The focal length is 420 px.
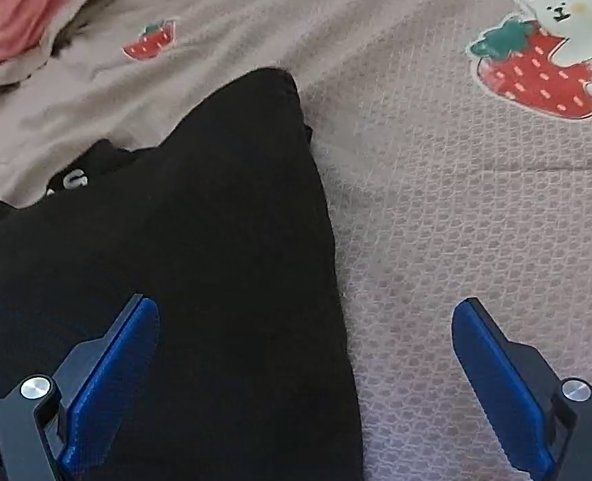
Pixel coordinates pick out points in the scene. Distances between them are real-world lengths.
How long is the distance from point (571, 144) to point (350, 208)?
9.6cm

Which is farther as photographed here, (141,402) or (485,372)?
(141,402)

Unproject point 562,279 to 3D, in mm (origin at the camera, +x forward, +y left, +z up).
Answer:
(120, -89, -16)

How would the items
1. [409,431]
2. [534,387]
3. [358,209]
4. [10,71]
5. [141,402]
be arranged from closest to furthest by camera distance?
[534,387] < [409,431] < [141,402] < [358,209] < [10,71]

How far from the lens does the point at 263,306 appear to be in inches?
5.88

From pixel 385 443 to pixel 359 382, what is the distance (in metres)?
0.024

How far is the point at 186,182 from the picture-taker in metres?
0.180

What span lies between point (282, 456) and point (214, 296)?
2.51 inches

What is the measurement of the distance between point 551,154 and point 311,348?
11.6 cm

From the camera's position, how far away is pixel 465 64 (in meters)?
0.174

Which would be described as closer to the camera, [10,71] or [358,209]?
[358,209]

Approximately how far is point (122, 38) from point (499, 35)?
1.084 feet

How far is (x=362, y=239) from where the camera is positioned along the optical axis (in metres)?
0.163

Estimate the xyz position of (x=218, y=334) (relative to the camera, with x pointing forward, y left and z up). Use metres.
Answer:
(0.149, 0.028, -0.035)

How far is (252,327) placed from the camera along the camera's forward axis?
147 mm

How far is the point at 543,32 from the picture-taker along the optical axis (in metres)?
0.159

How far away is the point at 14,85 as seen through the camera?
1.463ft

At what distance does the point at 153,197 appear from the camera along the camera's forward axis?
187mm

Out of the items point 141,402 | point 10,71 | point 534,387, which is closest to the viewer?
point 534,387

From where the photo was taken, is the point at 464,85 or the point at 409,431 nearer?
the point at 409,431

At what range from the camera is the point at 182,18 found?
29.6 centimetres

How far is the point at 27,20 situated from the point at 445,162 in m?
0.548

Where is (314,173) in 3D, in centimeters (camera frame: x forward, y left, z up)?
(16.7, -0.7, 2.7)
